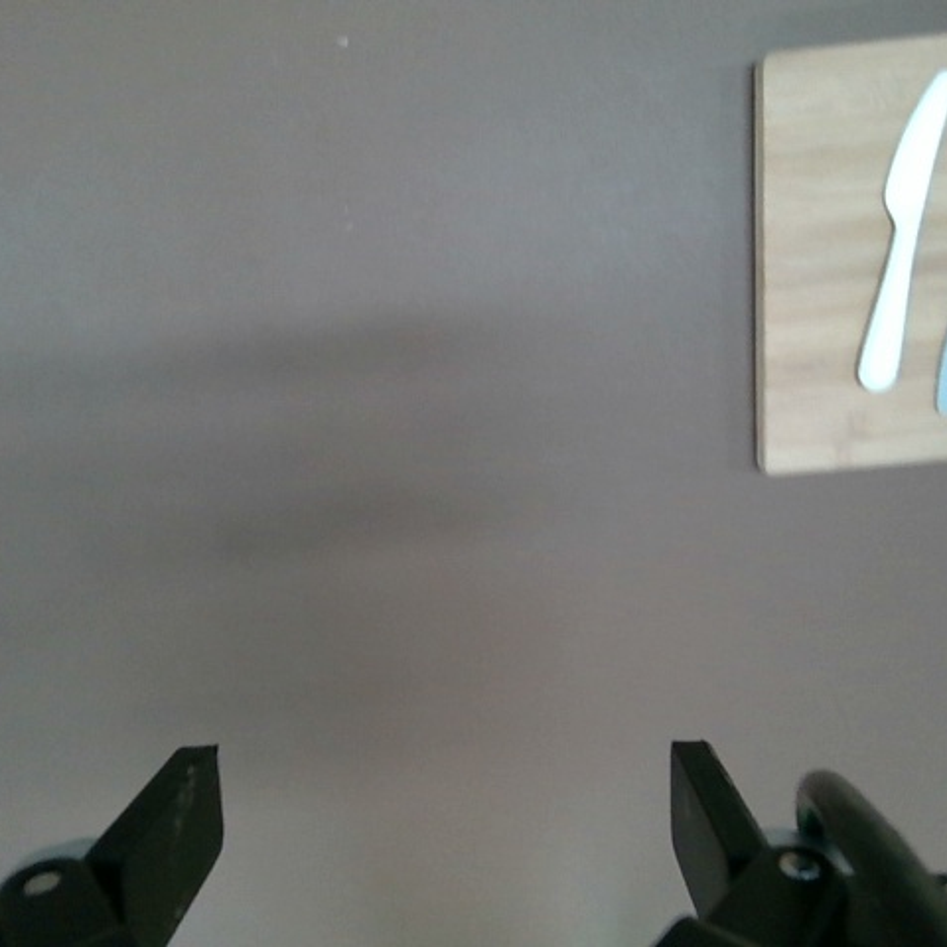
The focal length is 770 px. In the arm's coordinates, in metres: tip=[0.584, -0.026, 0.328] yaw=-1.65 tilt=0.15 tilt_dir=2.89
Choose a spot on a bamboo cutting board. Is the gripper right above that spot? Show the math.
Bamboo cutting board: at (835, 107)
Where the gripper would land: (485, 436)
Gap right in the picture ≈ 0.198 m
Gap up in the picture ≈ 0.186 m
Picture right, in the arm's axes = (cos(yaw), sin(yaw)) = (cos(-1.65), sin(-1.65)) = (-0.079, -0.997)
Picture up, in the arm's axes = (-sin(yaw), cos(yaw)) = (0.997, -0.079)
Move = gap right × picture right + gap up × picture up = 0.198 × (-0.079, -0.997) + 0.186 × (0.997, -0.079) = (0.170, -0.212) m
New position = tip + move = (0.584, -0.026) + (0.170, -0.212) = (0.754, -0.238) m
Length of the move = √(0.170² + (-0.212)²) = 0.272 m
Lined up (within 0.02 m)? 0.272 ≥ 0.02, so no
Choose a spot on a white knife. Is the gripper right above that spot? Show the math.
White knife: at (910, 176)
Where the gripper would land: (485, 436)
Gap right in the picture ≈ 0.244 m
Gap up in the picture ≈ 0.150 m
Picture right, in the arm's axes = (cos(yaw), sin(yaw)) = (cos(-1.65), sin(-1.65)) = (-0.079, -0.997)
Picture up, in the arm's axes = (-sin(yaw), cos(yaw)) = (0.997, -0.079)
Move = gap right × picture right + gap up × picture up = 0.244 × (-0.079, -0.997) + 0.150 × (0.997, -0.079) = (0.130, -0.255) m
New position = tip + move = (0.584, -0.026) + (0.130, -0.255) = (0.714, -0.281) m
Length of the move = √(0.130² + (-0.255)²) = 0.286 m
Lined up (within 0.02 m)? 0.286 ≥ 0.02, so no
